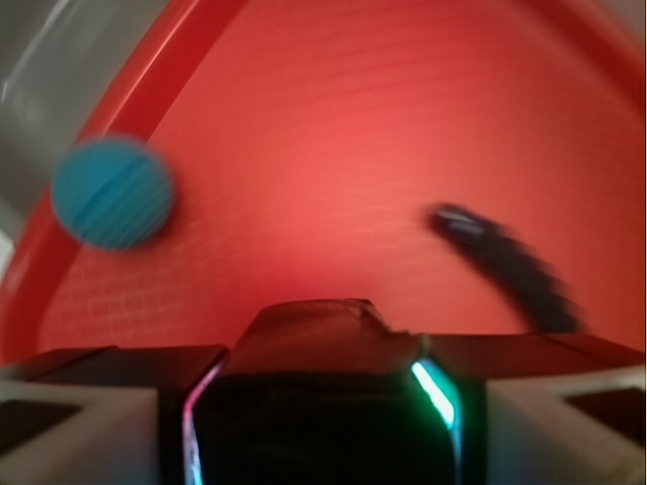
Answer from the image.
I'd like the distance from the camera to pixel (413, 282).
Approximately 13.7 cm
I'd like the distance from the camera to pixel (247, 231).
Approximately 13.7 cm
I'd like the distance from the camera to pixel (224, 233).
Approximately 13.8 cm
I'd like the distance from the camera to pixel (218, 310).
Approximately 13.9 cm
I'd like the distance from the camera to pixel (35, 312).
Approximately 13.7 cm
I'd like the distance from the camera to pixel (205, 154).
Approximately 13.6 cm
